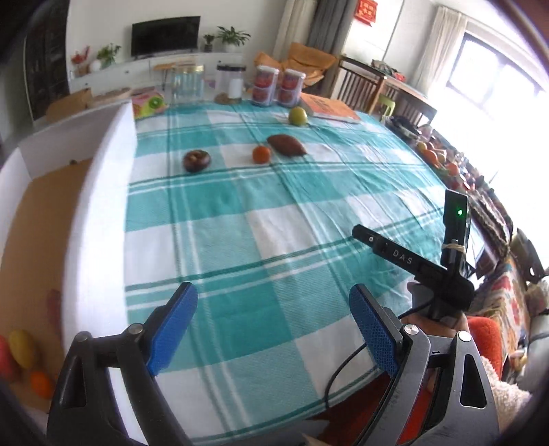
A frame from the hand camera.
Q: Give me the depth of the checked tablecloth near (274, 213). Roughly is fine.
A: 300 millimeters
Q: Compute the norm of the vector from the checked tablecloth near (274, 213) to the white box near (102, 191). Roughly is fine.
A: 224 millimeters
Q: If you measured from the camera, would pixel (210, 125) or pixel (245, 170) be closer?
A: Pixel (245, 170)
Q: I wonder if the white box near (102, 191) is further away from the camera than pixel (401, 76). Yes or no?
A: No
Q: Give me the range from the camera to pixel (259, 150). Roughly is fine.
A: 349 millimeters
